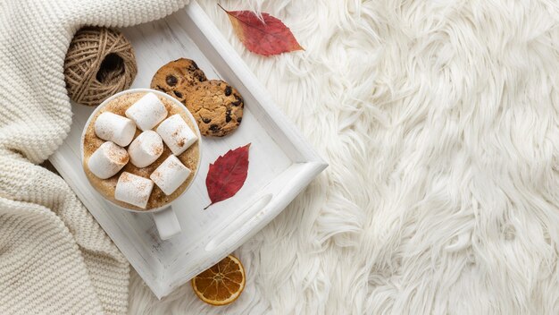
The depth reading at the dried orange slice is 0.798 meters.
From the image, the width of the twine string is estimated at 0.072 meters.
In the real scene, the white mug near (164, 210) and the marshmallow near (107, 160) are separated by 0.070 meters, point to point.
